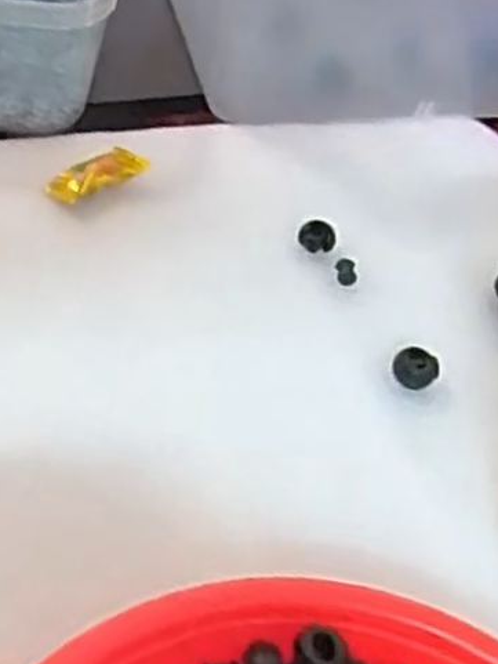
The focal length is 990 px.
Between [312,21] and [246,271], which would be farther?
[312,21]

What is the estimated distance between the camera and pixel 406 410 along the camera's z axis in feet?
1.408

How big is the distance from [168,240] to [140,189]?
0.114 feet

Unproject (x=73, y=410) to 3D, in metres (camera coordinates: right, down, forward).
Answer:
(-0.071, 0.032, 0.404)

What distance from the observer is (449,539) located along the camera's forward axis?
0.397m

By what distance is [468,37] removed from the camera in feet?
2.067

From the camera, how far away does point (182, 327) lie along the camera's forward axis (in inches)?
17.43

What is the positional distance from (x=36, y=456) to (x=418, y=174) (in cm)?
26.3

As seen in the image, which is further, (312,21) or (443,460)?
(312,21)

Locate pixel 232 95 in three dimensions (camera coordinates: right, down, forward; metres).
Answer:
(-0.011, -0.170, 0.700)

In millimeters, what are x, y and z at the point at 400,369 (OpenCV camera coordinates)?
(64, 15, 438)

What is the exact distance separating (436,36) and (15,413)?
0.394 metres

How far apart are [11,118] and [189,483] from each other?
8.77 inches

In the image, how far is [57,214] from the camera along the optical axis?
0.468 metres

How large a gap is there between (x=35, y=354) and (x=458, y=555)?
0.184 meters

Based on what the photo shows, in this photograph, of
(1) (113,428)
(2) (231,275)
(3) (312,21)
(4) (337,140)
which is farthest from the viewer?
(3) (312,21)

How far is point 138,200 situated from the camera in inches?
18.97

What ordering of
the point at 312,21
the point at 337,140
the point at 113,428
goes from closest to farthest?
the point at 113,428 → the point at 337,140 → the point at 312,21

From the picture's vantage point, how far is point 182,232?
47.6 cm

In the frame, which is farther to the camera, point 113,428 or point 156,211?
point 156,211

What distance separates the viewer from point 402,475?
41.0 cm

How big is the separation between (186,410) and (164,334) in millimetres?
40

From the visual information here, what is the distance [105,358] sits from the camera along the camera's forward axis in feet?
1.388
